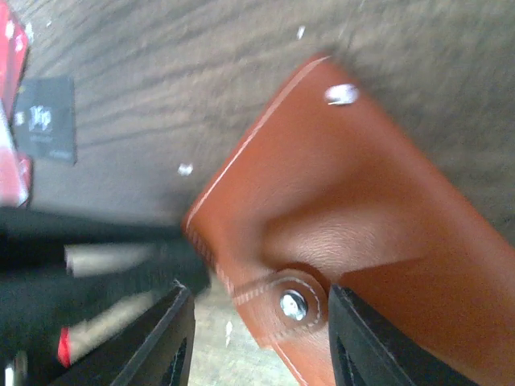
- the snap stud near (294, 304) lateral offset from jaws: 1 centimetre to the right.
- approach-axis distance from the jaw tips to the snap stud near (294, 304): 1 centimetre.
